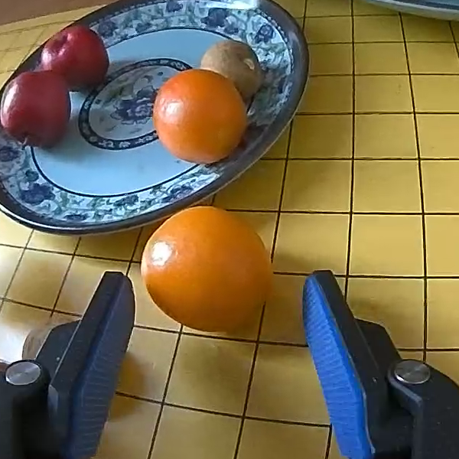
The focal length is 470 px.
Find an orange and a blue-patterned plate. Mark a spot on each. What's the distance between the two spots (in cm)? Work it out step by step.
Orange: pixel (204, 261), depth ~ 11.5 cm
Blue-patterned plate: pixel (111, 177), depth ~ 17.5 cm
Offset in the image plane ~ 4.2 cm
Depth offset = 17.5 - 11.5 = 6.0 cm
Straight-line distance = sqrt(offset in the image plane**2 + depth offset**2) = sqrt(4.2**2 + 6.0**2) = 7.3 cm
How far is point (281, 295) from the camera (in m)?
0.13
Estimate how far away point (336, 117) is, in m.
0.17
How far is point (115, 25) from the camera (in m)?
0.24
